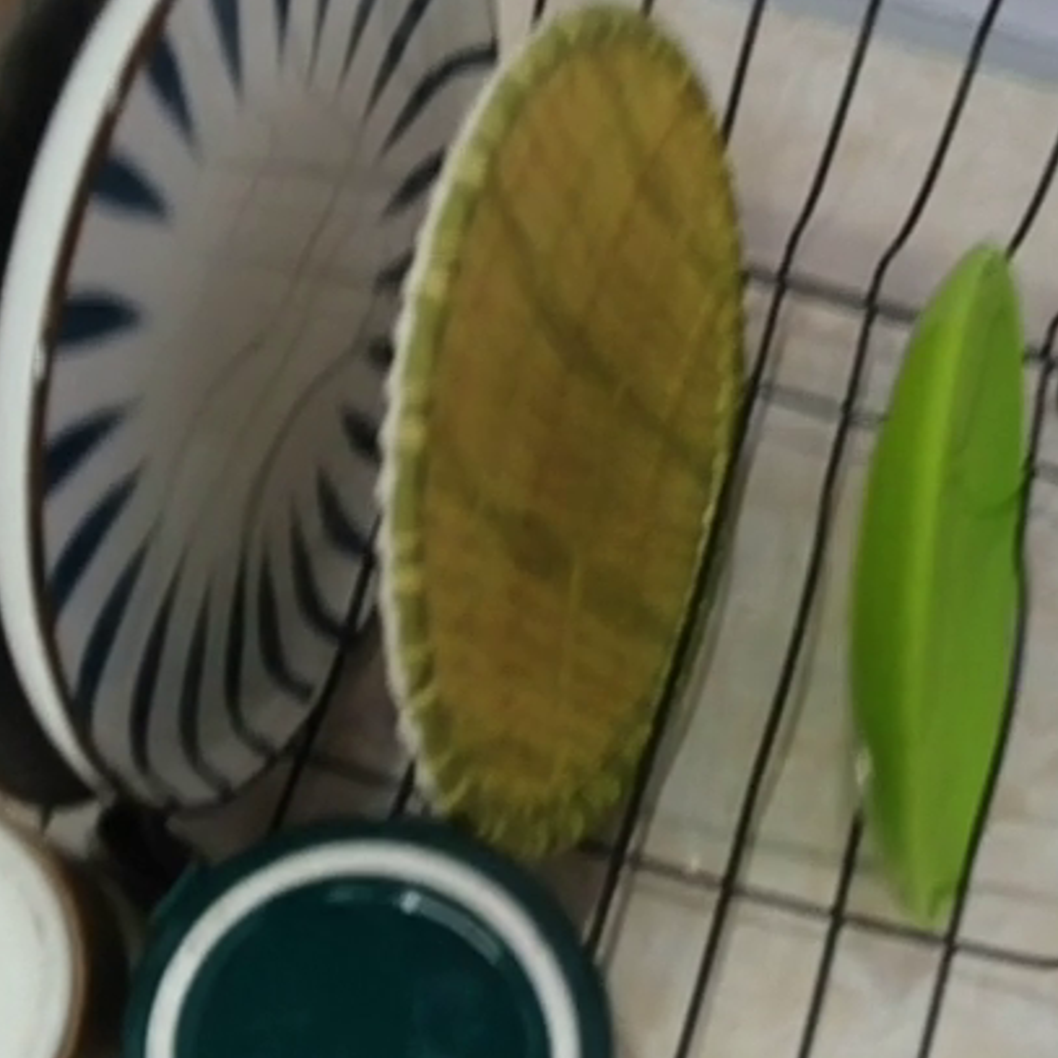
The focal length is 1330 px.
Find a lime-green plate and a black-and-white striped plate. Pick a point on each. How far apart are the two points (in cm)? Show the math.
Lime-green plate: pixel (937, 578), depth ≈ 22.1 cm
Black-and-white striped plate: pixel (284, 63), depth ≈ 23.5 cm
Gap across the image ≈ 15.0 cm
Depth gap = 23.5 - 22.1 = 1.4 cm
Total distance = sqrt(gap across the image^2 + depth gap^2) = sqrt(15.0^2 + 1.4^2) = 15.1 cm
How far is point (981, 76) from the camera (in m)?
0.445
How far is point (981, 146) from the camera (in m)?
0.432
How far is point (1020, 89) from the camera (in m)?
0.445
